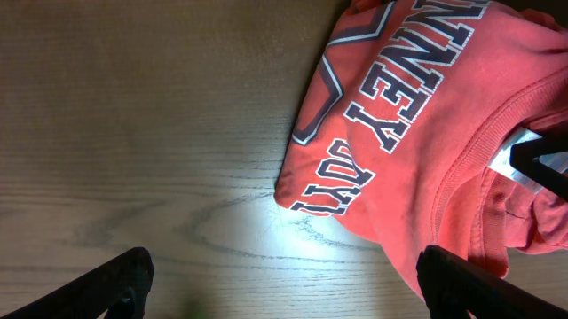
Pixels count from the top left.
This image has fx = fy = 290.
Prompt: From fingertips to the red fabric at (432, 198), what's the distance? Measure in cm. Tell me briefly.
Response: About 14.8 centimeters.

